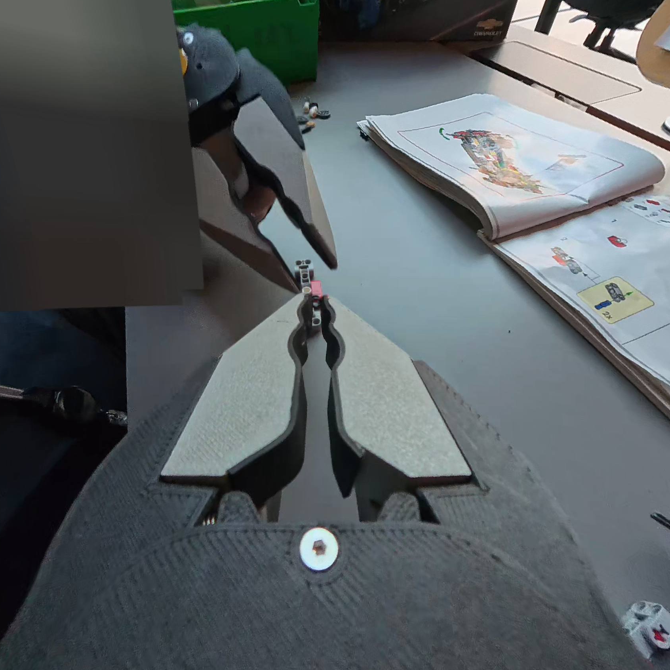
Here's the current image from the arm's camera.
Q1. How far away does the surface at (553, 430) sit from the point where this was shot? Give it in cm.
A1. around 19.9 cm

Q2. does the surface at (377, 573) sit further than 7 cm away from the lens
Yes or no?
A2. no

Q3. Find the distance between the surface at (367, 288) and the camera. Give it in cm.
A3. around 26.6 cm

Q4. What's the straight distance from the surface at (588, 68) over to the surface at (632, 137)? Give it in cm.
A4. around 22.2 cm

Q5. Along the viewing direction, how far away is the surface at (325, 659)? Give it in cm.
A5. around 4.0 cm

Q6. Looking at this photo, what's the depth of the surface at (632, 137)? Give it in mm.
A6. around 387 mm

